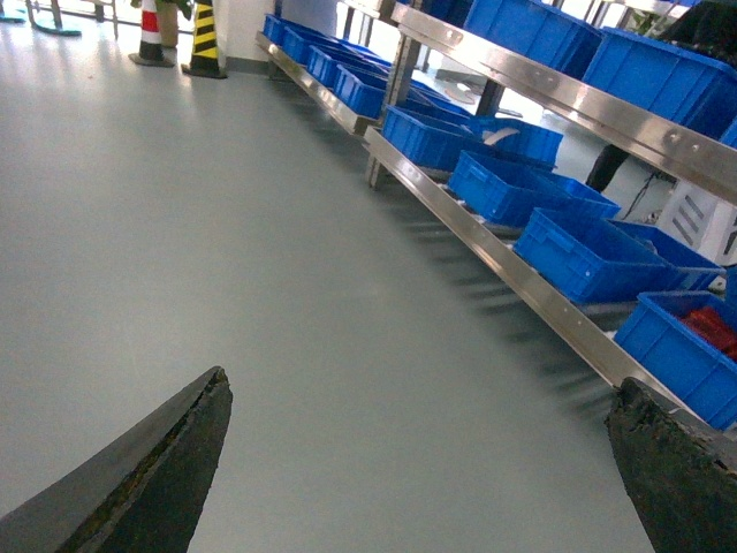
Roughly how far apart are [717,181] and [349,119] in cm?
185.8

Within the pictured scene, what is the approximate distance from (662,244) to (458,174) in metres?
1.009

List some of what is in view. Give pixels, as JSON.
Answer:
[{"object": "floor", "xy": [230, 230]}, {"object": "blue crates", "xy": [587, 248]}]

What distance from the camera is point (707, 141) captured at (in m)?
1.029

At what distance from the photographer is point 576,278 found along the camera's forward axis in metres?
1.466

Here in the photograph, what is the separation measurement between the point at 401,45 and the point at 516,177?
0.858 m

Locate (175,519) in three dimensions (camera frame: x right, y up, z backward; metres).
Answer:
(-0.035, -0.041, -0.080)

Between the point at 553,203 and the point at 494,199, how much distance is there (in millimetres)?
316

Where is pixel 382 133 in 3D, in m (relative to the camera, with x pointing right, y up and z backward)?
(0.028, 0.753, -2.242)

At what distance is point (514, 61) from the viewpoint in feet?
4.843

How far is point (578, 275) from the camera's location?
4.788ft

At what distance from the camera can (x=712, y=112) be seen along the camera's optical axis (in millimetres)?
1138

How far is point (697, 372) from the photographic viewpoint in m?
1.178

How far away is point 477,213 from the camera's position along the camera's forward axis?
189.6 cm

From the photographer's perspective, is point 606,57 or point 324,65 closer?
point 606,57

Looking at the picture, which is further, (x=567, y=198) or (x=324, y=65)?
(x=324, y=65)

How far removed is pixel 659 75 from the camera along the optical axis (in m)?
1.175

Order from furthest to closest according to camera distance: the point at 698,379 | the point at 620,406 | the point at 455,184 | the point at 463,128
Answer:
the point at 463,128
the point at 455,184
the point at 698,379
the point at 620,406
